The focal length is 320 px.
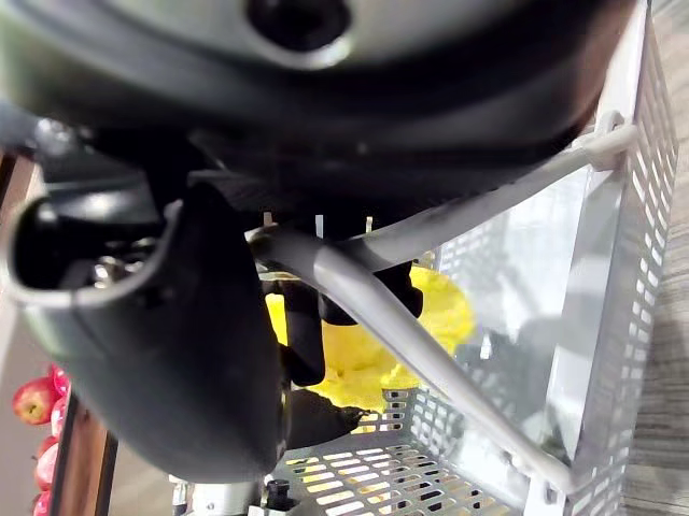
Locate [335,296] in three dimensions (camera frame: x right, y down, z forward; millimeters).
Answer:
(-4, 8, 80)

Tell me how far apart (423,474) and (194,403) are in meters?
0.297

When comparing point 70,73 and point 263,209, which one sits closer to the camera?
point 70,73

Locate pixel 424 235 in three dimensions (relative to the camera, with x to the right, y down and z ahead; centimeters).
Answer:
(1.9, -0.7, 8.4)

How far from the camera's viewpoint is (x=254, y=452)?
7.5cm

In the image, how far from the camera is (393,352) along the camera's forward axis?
0.087m

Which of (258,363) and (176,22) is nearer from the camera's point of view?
(176,22)

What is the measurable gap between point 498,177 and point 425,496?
0.937 feet

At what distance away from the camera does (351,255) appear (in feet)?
0.270

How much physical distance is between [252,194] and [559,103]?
58mm

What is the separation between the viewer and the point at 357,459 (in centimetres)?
30.0

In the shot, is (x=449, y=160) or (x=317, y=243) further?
(x=317, y=243)

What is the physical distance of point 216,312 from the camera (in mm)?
59

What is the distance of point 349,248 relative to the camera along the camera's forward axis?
0.083 meters

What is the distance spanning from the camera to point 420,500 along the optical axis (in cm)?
25.6

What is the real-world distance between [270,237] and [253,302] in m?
0.019

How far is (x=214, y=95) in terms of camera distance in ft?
0.147
